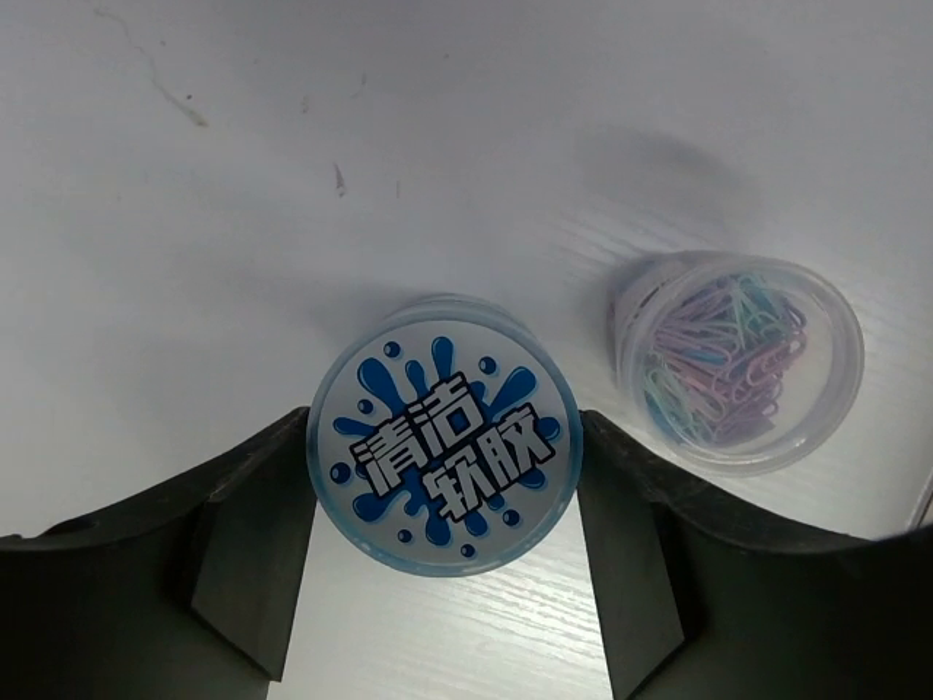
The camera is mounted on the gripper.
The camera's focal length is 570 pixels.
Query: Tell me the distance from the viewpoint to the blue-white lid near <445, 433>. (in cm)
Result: 13.0
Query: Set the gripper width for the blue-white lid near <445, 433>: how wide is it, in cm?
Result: 6.3
